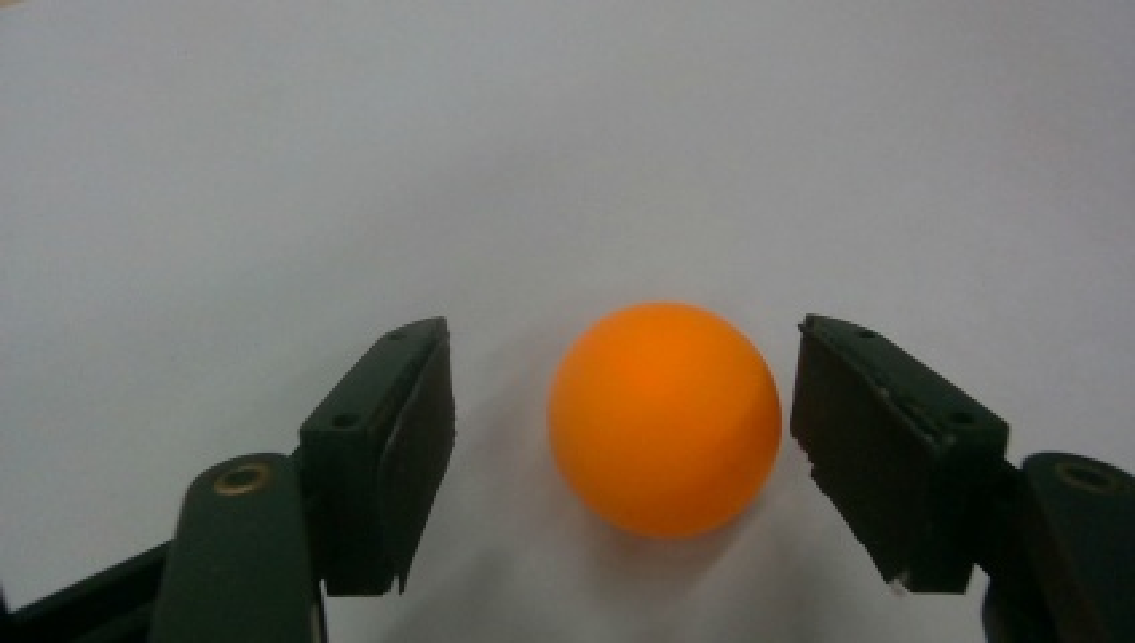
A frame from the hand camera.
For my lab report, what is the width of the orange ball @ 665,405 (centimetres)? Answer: 3.7 cm
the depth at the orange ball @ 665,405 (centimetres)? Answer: 8.8 cm
